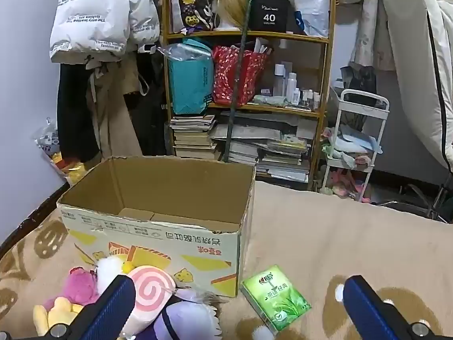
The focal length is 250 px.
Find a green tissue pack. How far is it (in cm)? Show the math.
Position in the image: (277, 299)
Opposite edges: (255, 311), (291, 283)
Size in pixels = √((291 − 255)² + (311 − 283)²) = 46 px
Actual size ≈ 5.4 cm
Distance from the camera = focal length × actual size ÷ size in pixels = 250 × 5.4 ÷ 46 = 29.3 cm
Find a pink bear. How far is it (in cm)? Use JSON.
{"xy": [79, 287], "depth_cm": 24.7}
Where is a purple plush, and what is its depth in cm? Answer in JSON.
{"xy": [181, 331], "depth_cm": 21.9}
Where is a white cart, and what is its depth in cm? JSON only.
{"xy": [357, 141], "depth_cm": 89.4}
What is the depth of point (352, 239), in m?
0.390
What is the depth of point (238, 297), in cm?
30.2
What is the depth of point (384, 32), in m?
0.763
